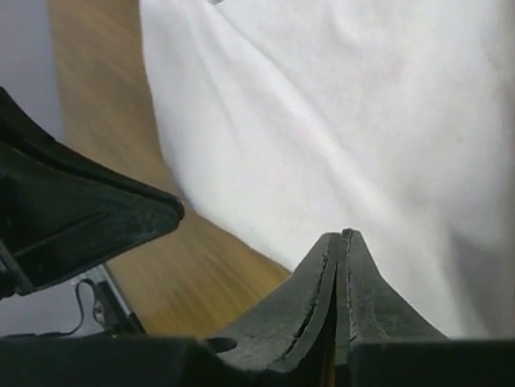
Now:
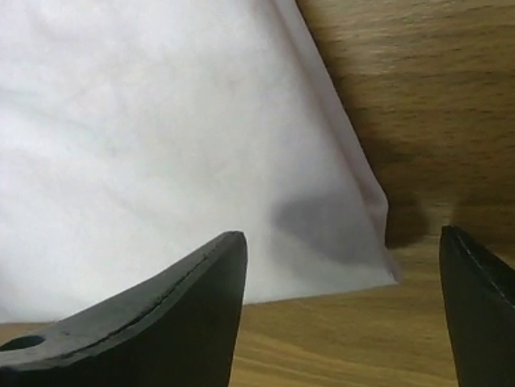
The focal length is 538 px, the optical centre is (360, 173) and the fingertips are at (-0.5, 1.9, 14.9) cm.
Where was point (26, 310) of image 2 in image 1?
[214, 215]
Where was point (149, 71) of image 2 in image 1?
[398, 97]
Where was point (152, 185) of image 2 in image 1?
[360, 183]
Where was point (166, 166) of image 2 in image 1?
[377, 176]
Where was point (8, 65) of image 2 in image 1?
[291, 45]
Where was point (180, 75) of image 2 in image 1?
[420, 112]
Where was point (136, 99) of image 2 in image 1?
[377, 114]
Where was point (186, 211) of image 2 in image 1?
[381, 218]
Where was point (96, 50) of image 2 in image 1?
[363, 64]
